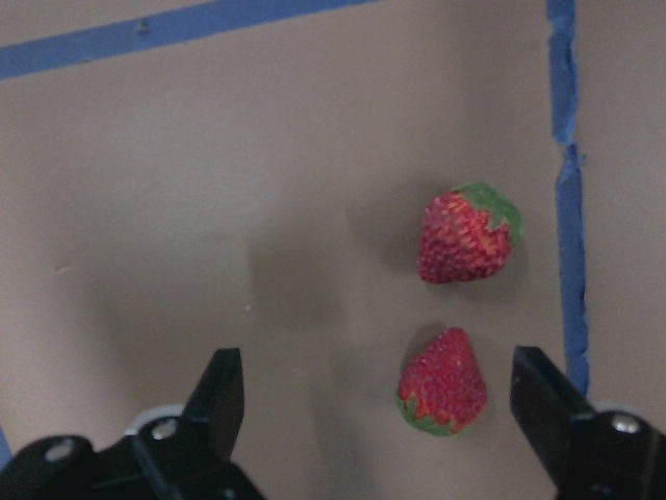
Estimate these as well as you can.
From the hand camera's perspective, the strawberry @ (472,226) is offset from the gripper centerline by 4.6 cm up.
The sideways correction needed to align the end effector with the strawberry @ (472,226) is 2.9 cm right.
